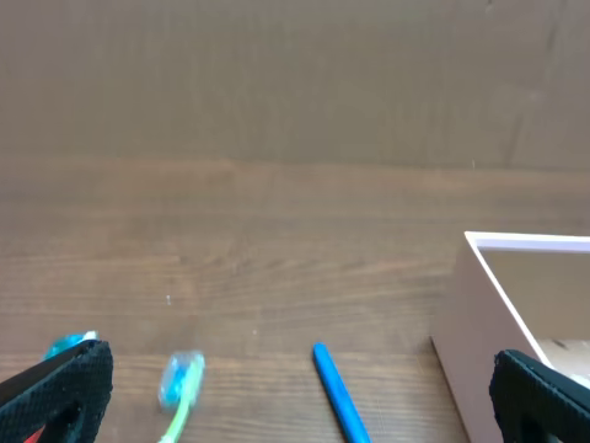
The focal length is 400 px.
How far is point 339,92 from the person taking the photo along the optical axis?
1.824 ft

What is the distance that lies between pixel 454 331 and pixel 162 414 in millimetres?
203

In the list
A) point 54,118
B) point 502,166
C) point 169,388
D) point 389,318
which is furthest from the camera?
point 502,166

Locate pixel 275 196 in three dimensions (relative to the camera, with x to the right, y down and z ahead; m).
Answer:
(-0.024, -0.032, 0.515)

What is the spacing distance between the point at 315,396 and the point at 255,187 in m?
0.32

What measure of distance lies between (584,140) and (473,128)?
0.18m

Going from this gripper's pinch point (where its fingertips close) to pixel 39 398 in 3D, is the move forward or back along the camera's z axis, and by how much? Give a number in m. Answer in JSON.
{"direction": "back", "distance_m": 0.024}

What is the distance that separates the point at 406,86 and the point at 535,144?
0.767 ft

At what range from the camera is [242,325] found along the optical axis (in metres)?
0.32

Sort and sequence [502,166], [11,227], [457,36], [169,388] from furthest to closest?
1. [502,166]
2. [457,36]
3. [11,227]
4. [169,388]

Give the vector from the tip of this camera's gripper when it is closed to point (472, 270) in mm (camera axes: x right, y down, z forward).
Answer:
(114, -3, 158)

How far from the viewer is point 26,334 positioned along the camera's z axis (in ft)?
1.01

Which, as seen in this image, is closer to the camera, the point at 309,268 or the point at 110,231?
the point at 309,268

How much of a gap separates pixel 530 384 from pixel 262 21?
0.52m

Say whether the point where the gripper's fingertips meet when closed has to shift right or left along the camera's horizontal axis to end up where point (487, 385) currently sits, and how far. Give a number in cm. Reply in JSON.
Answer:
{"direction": "right", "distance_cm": 11.2}

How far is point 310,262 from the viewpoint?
1.315ft

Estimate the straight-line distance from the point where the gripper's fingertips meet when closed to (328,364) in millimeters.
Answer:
202

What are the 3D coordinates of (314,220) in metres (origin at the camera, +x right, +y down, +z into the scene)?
(0.023, -0.001, 0.468)

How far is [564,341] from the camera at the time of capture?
32.1cm

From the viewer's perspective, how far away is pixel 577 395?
0.07 meters

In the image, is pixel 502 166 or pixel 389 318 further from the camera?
pixel 502 166

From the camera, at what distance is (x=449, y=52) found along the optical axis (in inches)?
20.94

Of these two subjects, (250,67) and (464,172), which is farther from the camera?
(464,172)

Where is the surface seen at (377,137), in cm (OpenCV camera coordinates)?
(12.4, -12.6, 59.5)

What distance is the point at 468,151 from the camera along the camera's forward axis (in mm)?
613

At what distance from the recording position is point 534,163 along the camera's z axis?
62.6 cm

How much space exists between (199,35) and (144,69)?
0.09 m
